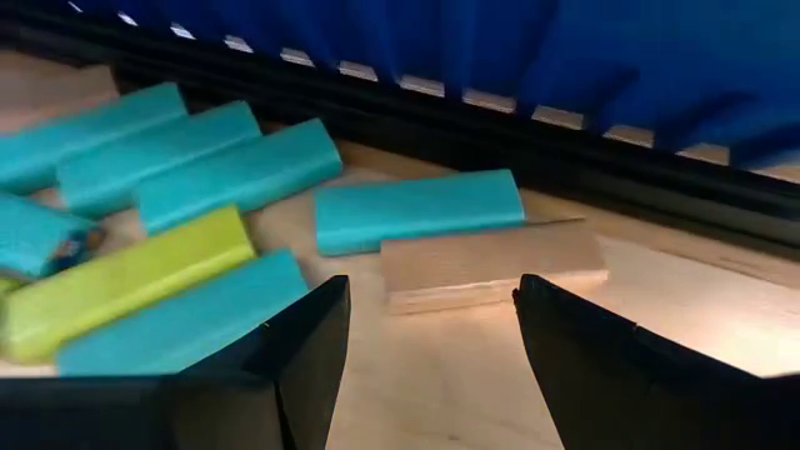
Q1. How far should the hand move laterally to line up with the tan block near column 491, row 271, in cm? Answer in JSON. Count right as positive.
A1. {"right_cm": 1.9}

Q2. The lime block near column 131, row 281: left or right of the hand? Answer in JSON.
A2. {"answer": "left"}

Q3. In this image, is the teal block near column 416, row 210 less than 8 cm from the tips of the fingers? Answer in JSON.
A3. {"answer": true}

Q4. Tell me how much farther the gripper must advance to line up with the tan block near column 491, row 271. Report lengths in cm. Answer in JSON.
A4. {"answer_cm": 2.0}

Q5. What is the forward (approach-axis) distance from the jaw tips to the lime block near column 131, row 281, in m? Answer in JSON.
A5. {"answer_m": 0.018}

